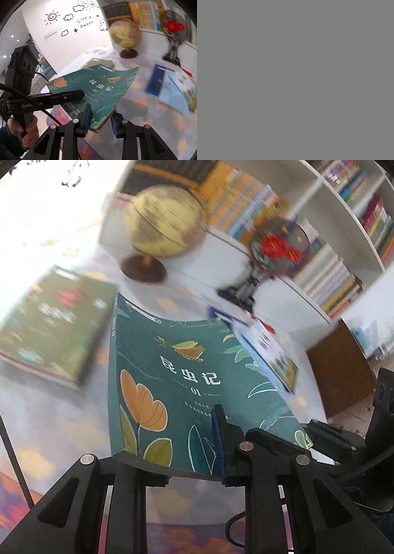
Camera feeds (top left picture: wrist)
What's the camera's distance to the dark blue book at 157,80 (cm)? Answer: 26.7
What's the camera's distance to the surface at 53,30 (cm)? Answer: 93.0
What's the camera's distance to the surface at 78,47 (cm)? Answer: 145.3
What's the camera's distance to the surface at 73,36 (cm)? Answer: 127.6
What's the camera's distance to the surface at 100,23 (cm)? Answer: 154.1
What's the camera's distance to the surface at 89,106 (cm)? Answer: 11.0
